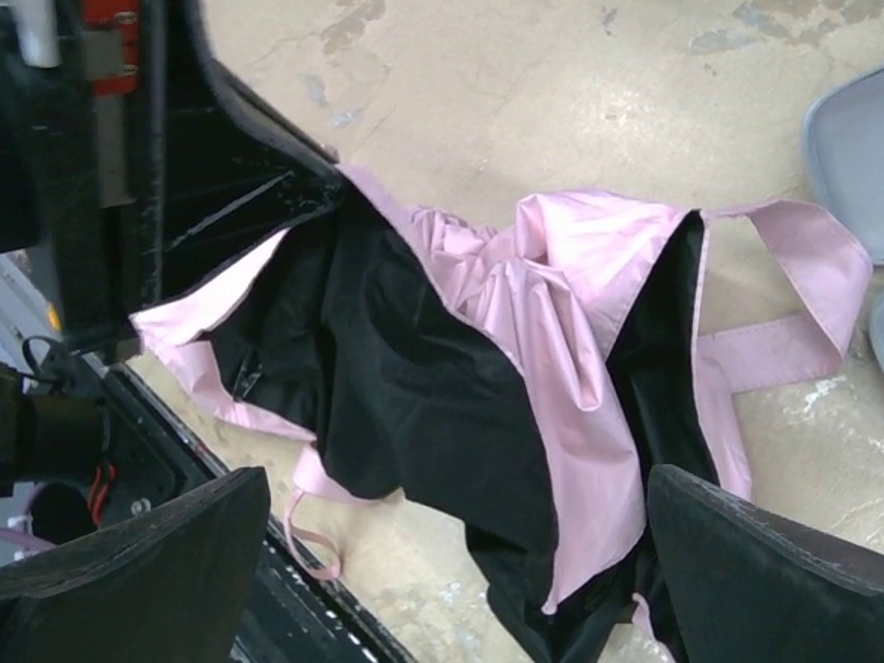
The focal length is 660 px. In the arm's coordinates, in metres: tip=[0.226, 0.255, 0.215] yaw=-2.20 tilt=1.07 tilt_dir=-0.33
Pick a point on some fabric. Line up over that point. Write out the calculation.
Fabric: at (485, 365)
Going straight down, the gripper lands at: (599, 473)
Offset right in the picture ≈ -0.023 m
Offset up in the picture ≈ 0.035 m
Picture right, in the arm's axes = (cos(yaw), sin(yaw)) = (cos(-2.20), sin(-2.20)) = (-0.589, -0.808)
Picture up, in the arm's axes = (-sin(yaw), cos(yaw)) = (0.808, -0.589)
Move = offset right * picture right + offset up * picture up = -0.023 * (-0.589, -0.808) + 0.035 * (0.808, -0.589) = (0.042, -0.002) m
Target = tip + move = (0.226, 0.255) + (0.042, -0.002) = (0.268, 0.253) m
Distance to move = sqrt(0.042^2 + (-0.002)^2) = 0.042 m
Already lined up (within 0.02 m)? 0.042 >= 0.02, so no
